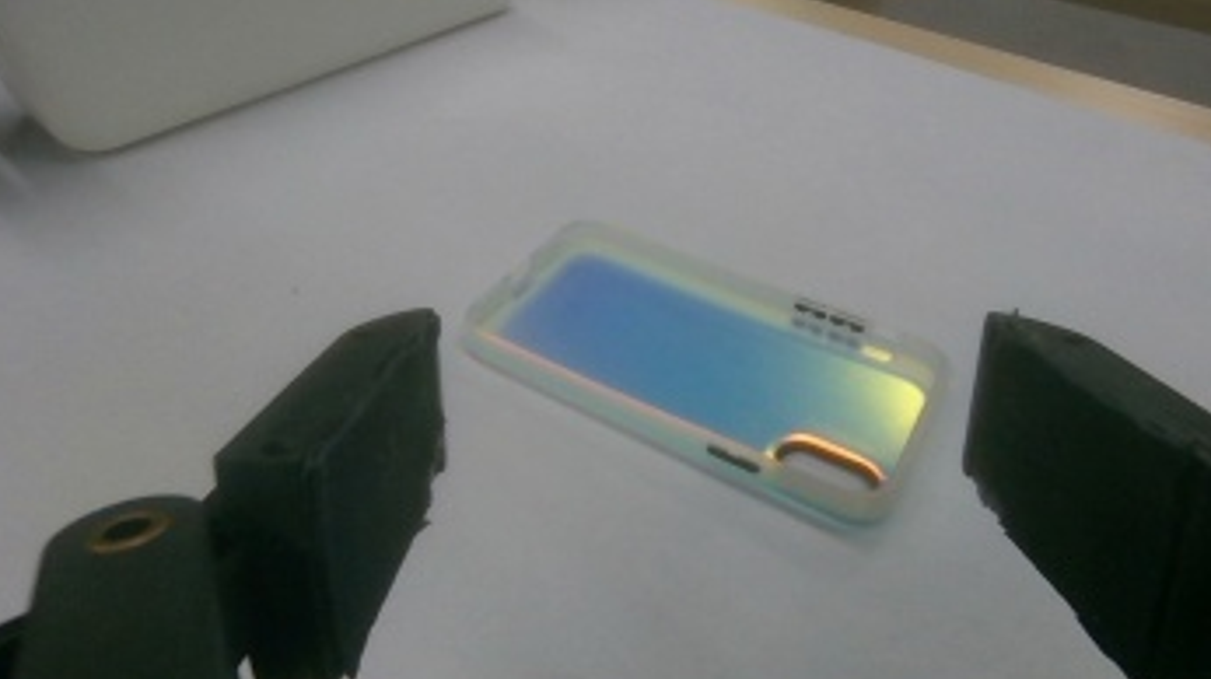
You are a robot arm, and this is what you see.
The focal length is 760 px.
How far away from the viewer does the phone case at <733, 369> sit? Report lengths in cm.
The depth is 24.4 cm.

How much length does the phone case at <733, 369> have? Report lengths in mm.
Approximately 148 mm.

